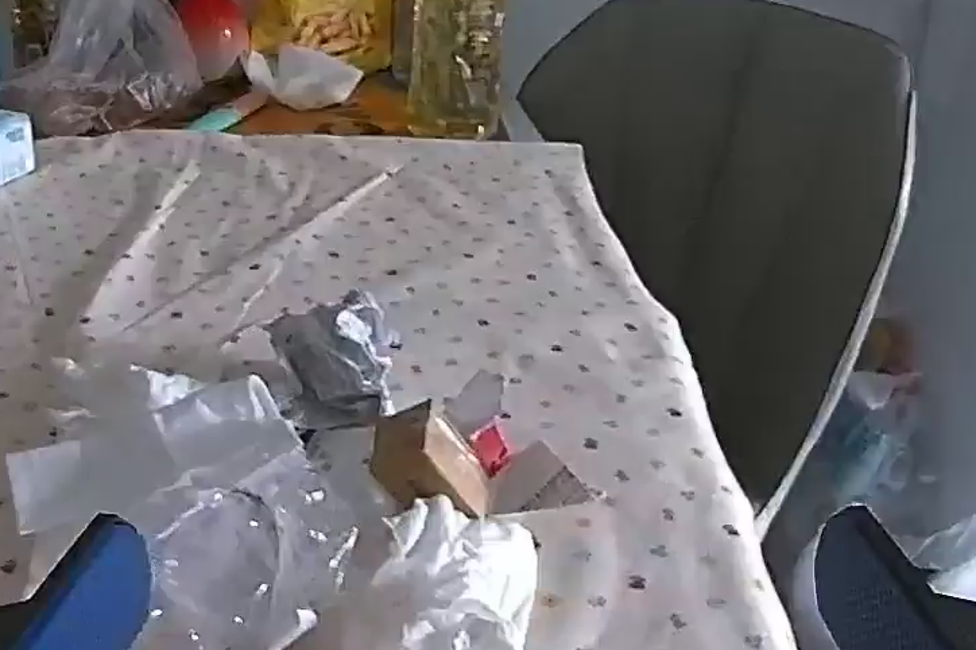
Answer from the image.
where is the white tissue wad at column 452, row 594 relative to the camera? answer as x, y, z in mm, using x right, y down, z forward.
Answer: -9, 102, 262
